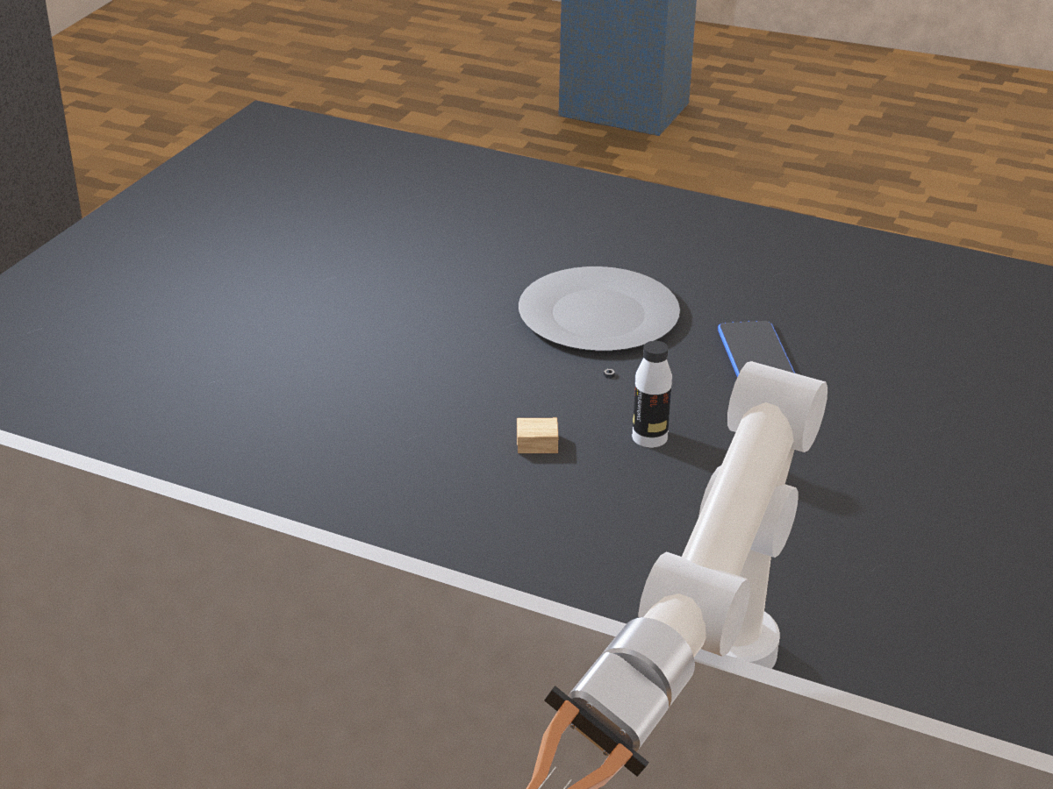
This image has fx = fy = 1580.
Prompt: For the log: distance between the phone at column 754, row 344 and the block at column 537, row 436?
(A) 1.8 meters
(B) 3.7 meters
(C) 0.8 meters
(D) 0.4 meters
Response: D

Prompt: Can you estimate how far the plate at column 598, row 308 is from the bottle at column 652, row 396?
(A) 0.3 meters
(B) 0.6 meters
Response: A

Prompt: depth from camera for the plate at column 598, row 308
(A) 2.3 meters
(B) 4.9 meters
Response: A

Prompt: I want to know how far the block at column 537, row 436 is from the camera.
(A) 3.6 meters
(B) 2.0 meters
(C) 1.1 meters
Response: B

Prompt: Give me the depth of the phone at column 754, row 344.
(A) 4.2 meters
(B) 2.2 meters
(C) 1.1 meters
Response: B

Prompt: Is the gap between the camera and the bottle at column 652, row 396 smaller than 1 meter?
(A) No
(B) Yes
Response: A

Prompt: Depth comparison between the spot at column 73, row 414 and the spot at column 789, row 377: which is farther?
(A) the spot at column 73, row 414
(B) the spot at column 789, row 377
Response: A

